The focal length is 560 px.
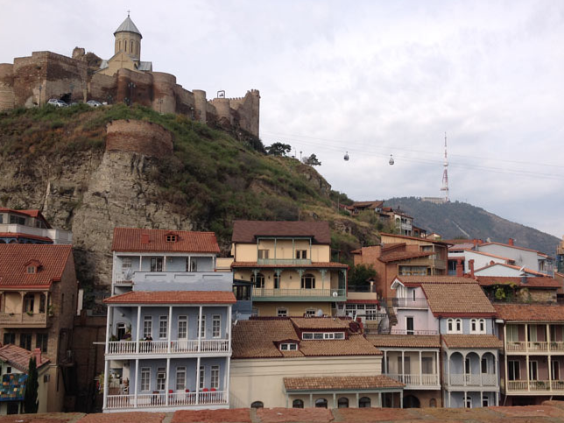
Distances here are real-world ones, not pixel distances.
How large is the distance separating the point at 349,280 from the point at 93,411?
68.8 feet

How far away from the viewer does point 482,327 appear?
29.2 meters

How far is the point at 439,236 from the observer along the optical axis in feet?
195

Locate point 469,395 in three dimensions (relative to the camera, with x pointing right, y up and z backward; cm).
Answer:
(954, -935, -2778)

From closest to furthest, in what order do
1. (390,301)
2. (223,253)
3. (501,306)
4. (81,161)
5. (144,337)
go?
(144,337) < (501,306) < (390,301) < (223,253) < (81,161)

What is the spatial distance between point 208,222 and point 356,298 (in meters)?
20.3

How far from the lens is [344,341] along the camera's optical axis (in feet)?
86.3

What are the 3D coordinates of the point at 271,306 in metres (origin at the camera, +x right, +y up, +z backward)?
(-0.70, -6.19, -36.04)

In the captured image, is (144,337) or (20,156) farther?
(20,156)

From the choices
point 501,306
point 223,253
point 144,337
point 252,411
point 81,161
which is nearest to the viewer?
point 252,411

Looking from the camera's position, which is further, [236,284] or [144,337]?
[236,284]

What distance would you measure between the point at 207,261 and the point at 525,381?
18.2 metres

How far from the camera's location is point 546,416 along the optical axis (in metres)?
4.57

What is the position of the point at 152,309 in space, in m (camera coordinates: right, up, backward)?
(-5.74, -4.37, -24.98)

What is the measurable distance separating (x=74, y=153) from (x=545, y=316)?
46.4 m

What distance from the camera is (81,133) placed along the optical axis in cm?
5899

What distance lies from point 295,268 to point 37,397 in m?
17.1

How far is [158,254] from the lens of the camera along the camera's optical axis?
31136 millimetres

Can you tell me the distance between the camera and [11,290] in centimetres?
2865

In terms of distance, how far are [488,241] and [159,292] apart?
41521 millimetres

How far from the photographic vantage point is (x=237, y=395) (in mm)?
23967

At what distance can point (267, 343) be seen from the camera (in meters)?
25.4
